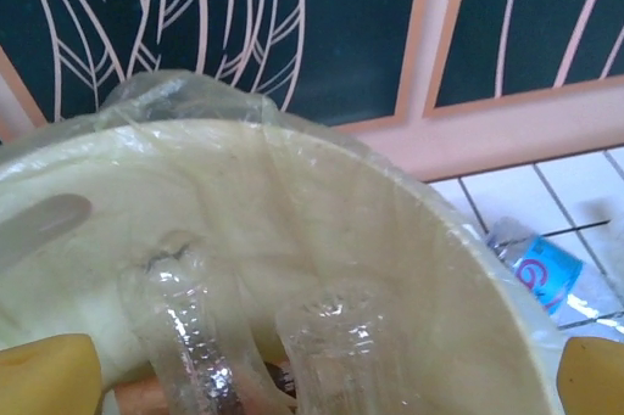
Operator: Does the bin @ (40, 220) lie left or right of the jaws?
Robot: Left.
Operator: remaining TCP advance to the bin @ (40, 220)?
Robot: 5.1 inches.
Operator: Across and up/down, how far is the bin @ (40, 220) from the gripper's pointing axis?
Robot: Left 5.4 inches, then down 1.8 inches.
